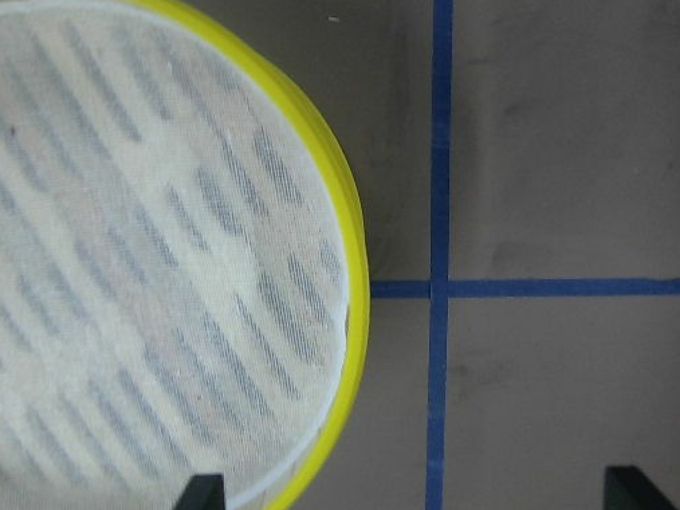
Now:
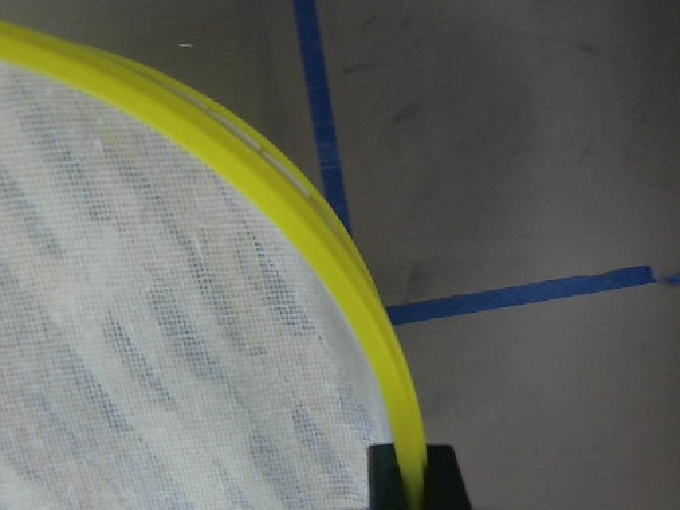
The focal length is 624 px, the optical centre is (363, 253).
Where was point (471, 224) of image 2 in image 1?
[557, 216]
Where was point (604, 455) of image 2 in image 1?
[641, 445]
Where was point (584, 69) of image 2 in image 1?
out of view
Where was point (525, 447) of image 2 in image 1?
[570, 426]
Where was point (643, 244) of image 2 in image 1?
out of view
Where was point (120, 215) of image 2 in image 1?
moved
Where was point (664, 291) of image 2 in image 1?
out of view
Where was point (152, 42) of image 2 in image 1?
[304, 11]
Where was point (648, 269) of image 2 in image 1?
out of view
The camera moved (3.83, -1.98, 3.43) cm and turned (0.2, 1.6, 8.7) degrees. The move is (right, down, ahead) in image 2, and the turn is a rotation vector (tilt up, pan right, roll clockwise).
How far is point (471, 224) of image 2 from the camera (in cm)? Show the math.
Match in image 1: (557, 216)
Lens distortion: small
Without the rotation = (557, 216) rotated by (-0.2, -1.6, -8.7) degrees = (530, 191)
Shift in x = 530 - 471 = 59 px
Pixels from centre = 530 - 363 = 167 px
Depth = (focal length * move right - pixels from centre * move ahead) / shift = (624 * 3.83 - 167 * 3.43) / 59 = (2389.92 - 572.81) / 59 = 1817.11 / 59 = 30.8 cm
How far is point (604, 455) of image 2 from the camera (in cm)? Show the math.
Match in image 1: (641, 445)
Lens distortion: small
Without the rotation = (641, 445) rotated by (-0.2, -1.6, -8.7) degrees = (646, 402)
Shift in y = 402 - 455 = -53 px
Pixels from centre = 402 - 253 = 149 px
Depth = (focal length * move down - pixels from centre * move ahead) / shift = (624 * (-1.98) - 149 * 3.43) / (-53) = (-1235.52 - 511.07) / (-53) = -1746.59 / (-53) = 33.0 cm
